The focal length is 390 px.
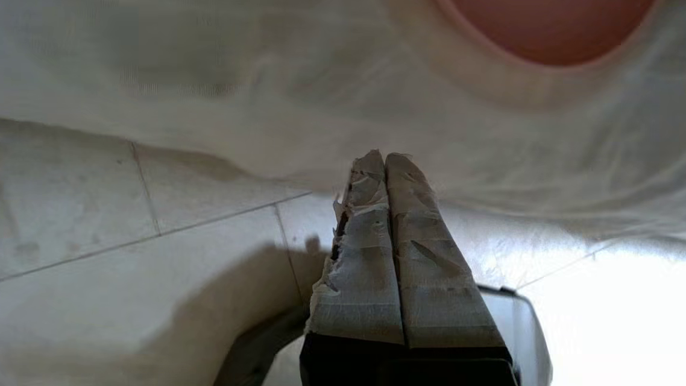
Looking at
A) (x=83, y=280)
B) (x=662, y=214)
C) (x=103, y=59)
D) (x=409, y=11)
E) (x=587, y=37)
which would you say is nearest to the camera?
(x=103, y=59)

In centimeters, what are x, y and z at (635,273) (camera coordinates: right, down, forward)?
(73.8, 20.3, 96.1)

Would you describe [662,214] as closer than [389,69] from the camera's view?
No

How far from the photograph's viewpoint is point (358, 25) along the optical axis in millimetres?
190

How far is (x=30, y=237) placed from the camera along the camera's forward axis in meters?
0.543

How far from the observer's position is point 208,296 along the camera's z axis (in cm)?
62.8

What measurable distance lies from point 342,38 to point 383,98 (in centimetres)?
3.7

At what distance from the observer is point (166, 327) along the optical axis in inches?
24.01

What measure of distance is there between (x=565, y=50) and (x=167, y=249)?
57.5cm

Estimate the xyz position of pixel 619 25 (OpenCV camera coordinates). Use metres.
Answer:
(0.173, -0.105, 0.238)

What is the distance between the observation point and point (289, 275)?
0.673 m

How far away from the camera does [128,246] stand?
1.919 ft

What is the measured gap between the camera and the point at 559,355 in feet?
3.018

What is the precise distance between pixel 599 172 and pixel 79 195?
626 mm

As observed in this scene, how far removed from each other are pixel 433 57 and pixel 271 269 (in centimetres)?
52.6

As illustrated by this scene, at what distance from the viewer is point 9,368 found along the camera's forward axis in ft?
1.788

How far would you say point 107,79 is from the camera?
0.553 feet

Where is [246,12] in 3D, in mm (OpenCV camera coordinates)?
(-42, -80, 172)

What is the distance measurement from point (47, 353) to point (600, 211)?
71.0 cm

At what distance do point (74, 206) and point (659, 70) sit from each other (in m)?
0.674

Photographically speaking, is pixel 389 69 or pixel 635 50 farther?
pixel 635 50

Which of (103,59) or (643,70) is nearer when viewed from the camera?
(103,59)

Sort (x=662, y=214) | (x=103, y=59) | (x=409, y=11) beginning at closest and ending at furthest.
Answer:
(x=103, y=59) < (x=409, y=11) < (x=662, y=214)
